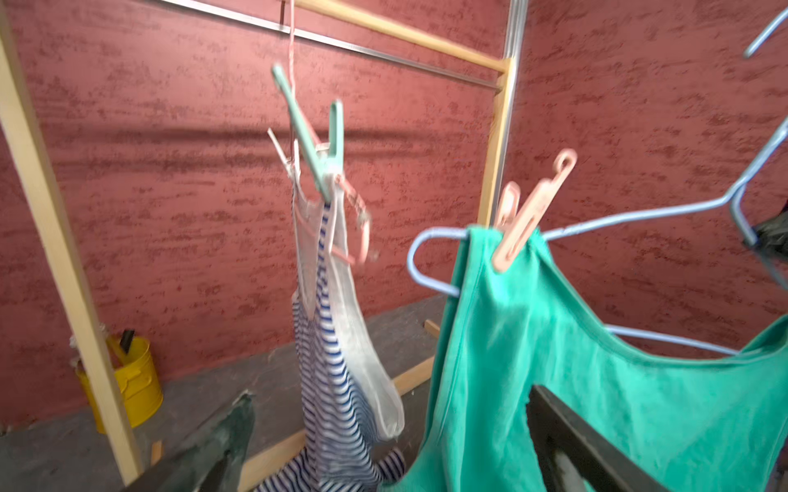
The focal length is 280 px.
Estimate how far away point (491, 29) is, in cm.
78.6
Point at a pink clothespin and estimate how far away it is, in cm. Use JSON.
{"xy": [529, 217], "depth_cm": 16.6}
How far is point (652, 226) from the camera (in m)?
0.618
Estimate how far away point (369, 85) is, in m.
0.641
